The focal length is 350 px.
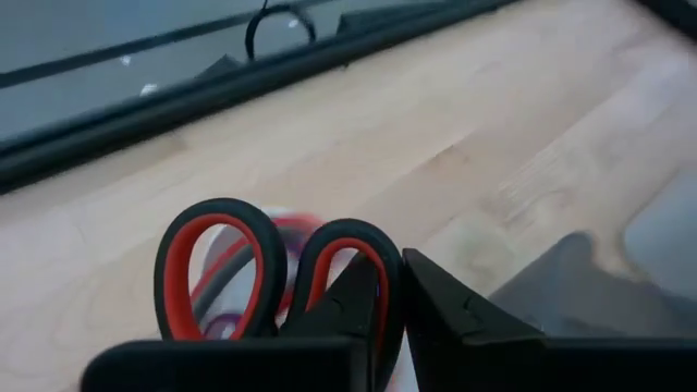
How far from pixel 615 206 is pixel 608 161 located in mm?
50

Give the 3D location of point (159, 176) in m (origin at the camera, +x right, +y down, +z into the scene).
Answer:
(-0.122, -0.014, 0.222)

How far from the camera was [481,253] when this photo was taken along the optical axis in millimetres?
244

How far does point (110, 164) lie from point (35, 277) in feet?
0.242

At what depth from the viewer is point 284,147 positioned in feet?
0.829

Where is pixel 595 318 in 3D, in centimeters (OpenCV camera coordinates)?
(16.5, 8.0, 23.6)

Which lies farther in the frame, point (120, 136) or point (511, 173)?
point (511, 173)

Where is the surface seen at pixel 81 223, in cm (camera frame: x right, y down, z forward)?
(-15.4, 1.4, 19.9)

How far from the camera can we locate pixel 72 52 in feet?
4.251

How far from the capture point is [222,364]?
0.114 ft

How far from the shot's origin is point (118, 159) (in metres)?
0.222

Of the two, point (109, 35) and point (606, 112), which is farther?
point (109, 35)

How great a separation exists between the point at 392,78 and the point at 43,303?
0.284 metres

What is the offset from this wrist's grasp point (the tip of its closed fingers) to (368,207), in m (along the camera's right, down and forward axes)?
(0.002, -0.014, 0.133)

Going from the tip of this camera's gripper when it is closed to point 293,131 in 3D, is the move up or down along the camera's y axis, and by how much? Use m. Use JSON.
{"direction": "up", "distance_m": 0.070}

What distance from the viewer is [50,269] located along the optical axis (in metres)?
0.184

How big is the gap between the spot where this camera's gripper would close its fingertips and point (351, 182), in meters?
0.144

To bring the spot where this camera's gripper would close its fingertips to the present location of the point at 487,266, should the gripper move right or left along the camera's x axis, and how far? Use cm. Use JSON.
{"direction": "right", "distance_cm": 8.2}

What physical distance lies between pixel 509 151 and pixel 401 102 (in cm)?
10.0

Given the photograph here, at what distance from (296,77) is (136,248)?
0.170 metres

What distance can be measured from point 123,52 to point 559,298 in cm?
163.4

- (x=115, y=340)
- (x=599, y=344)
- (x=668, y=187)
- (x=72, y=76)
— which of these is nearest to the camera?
(x=599, y=344)

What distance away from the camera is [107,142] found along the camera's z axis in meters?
0.216

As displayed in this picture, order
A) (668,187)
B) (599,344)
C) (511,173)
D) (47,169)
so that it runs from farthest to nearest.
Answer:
(668,187), (511,173), (47,169), (599,344)

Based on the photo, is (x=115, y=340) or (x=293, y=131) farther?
(x=293, y=131)

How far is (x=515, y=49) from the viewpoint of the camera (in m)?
0.378

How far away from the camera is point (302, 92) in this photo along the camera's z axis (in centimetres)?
28.2
